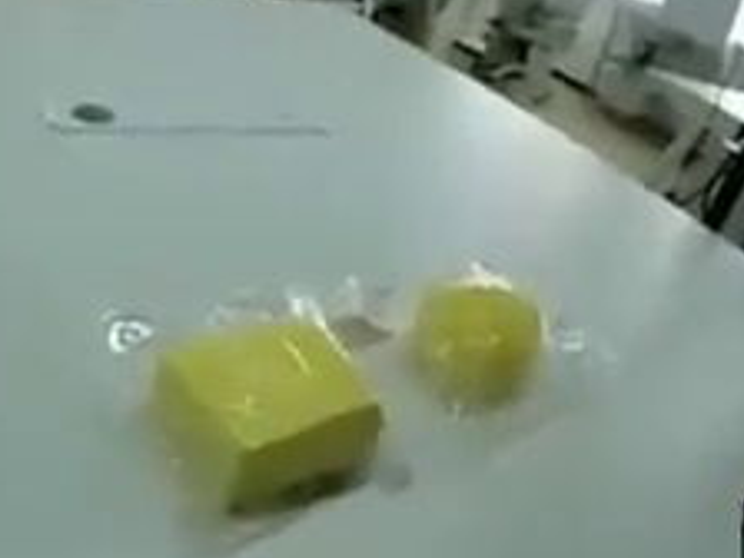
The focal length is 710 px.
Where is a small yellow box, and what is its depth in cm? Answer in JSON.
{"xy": [270, 416], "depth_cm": 28.6}
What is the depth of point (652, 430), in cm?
41.6
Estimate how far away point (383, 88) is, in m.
0.941
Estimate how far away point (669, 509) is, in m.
0.348
